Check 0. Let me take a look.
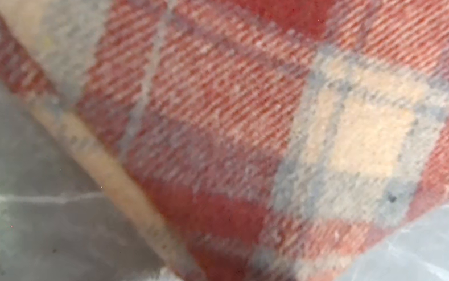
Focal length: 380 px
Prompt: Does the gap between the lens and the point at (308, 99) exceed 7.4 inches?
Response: no

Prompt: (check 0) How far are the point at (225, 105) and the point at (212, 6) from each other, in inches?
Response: About 0.8 inches, straight-line.

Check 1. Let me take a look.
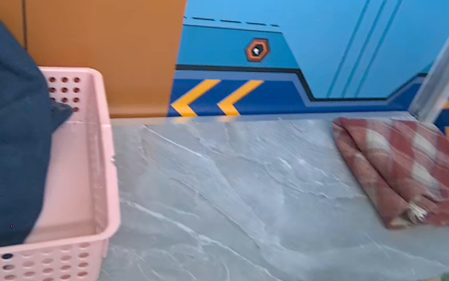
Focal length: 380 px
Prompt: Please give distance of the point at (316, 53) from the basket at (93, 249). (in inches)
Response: Straight line: 18.8 inches.

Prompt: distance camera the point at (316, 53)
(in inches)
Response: 26.4 inches or so.

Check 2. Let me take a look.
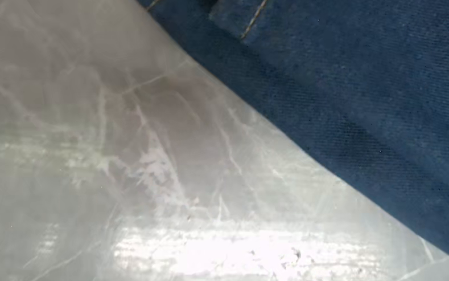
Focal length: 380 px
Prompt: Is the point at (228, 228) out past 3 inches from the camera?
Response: yes

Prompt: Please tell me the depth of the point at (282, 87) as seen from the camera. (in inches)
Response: About 5.7 inches.

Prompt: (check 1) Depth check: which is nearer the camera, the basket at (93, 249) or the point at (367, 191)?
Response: Looks like the basket at (93, 249).

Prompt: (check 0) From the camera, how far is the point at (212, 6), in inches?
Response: Roughly 3.0 inches.

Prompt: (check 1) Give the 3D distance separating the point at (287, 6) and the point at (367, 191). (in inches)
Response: It comes to 11.8 inches.

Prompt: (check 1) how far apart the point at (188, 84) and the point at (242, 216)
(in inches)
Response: Approximately 8.9 inches.

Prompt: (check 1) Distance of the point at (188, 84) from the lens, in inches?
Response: Looks like 24.6 inches.

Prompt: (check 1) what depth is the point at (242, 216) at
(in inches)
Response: 20.3 inches or so.

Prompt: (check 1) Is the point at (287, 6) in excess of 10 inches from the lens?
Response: yes

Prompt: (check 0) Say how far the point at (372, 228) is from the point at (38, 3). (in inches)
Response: Approximately 3.7 inches.

